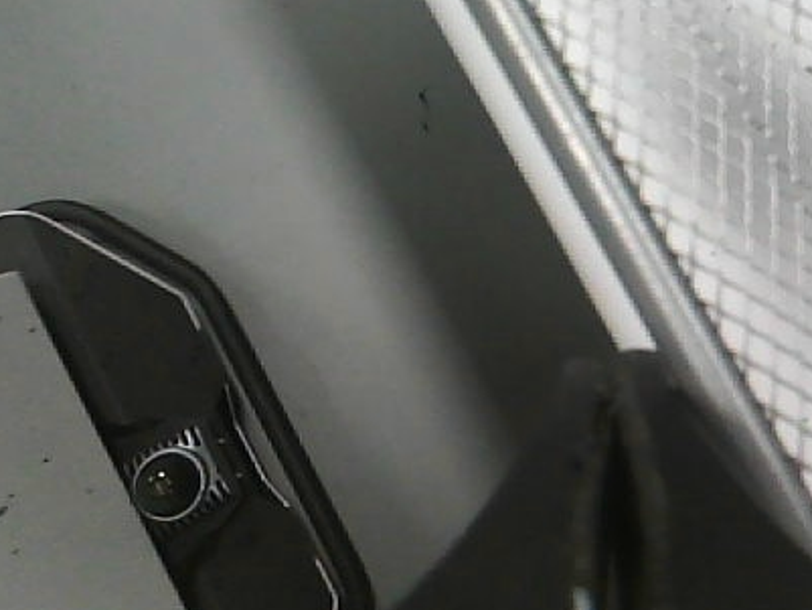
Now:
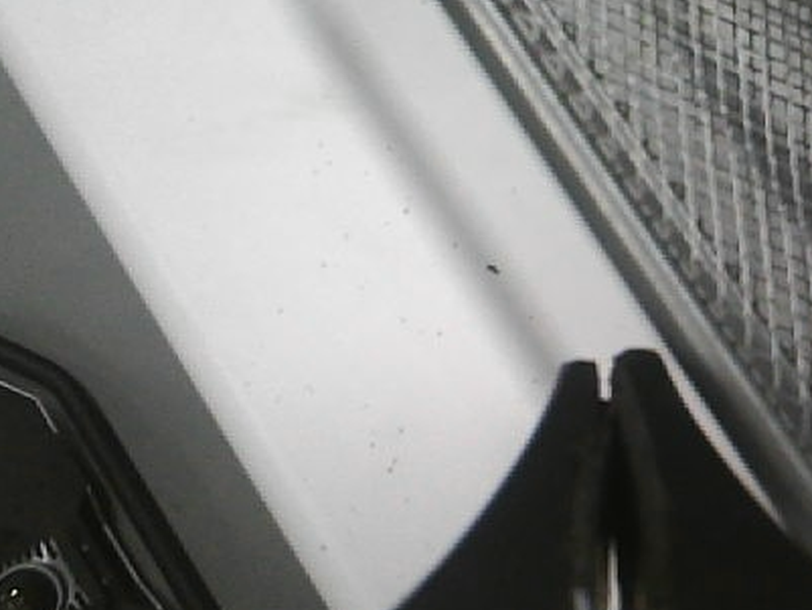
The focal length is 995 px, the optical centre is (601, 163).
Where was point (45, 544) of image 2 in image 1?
[190, 431]
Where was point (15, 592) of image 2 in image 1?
[162, 474]
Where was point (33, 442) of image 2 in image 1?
[178, 337]
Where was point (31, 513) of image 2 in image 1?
[175, 402]
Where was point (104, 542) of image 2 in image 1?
[239, 436]
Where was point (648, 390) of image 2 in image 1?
on the gripper
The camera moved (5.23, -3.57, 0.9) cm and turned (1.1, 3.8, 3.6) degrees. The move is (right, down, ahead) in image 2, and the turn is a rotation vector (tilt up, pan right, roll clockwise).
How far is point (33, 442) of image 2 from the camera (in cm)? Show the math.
Match in image 1: (178, 337)
Lens distortion: small
Without the rotation = (178, 337) rotated by (-1.1, -3.8, -3.6) degrees = (109, 392)
Disparity in x = 109 − 33 = 76 px
Pixels from centre = 109 − 601 = -492 px
Depth = (focal length × move right − pixels from centre × move ahead) ÷ disparity = (995 × 5.23 − (-492) × 0.9) ÷ 76 = (5203.85 − (-442.8)) ÷ 76 = 5646.65 ÷ 76 = 74.3 cm
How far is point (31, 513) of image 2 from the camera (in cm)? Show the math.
Match in image 1: (175, 402)
Lens distortion: small
Without the rotation = (175, 402) rotated by (-1.1, -3.8, -3.6) degrees = (109, 459)
Disparity in x = 109 − 31 = 78 px
Pixels from centre = 109 − 601 = -492 px
Depth = (focal length × move right − pixels from centre × move ahead) ÷ disparity = (995 × 5.23 − (-492) × 0.9) ÷ 78 = (5203.85 − (-442.8)) ÷ 78 = 5646.65 ÷ 78 = 72.4 cm
